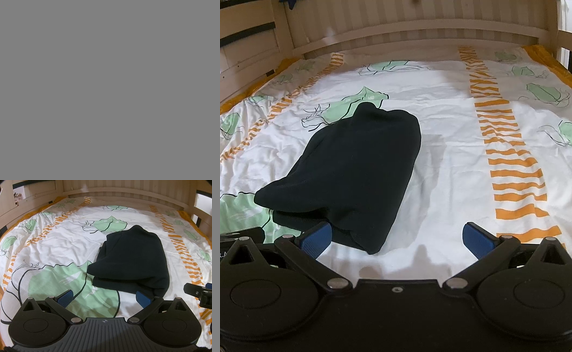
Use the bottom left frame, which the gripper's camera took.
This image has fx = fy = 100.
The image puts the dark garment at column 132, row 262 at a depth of 8.9 inches.
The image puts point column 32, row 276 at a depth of 6.4 inches.
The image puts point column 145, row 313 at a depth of 2.5 inches.
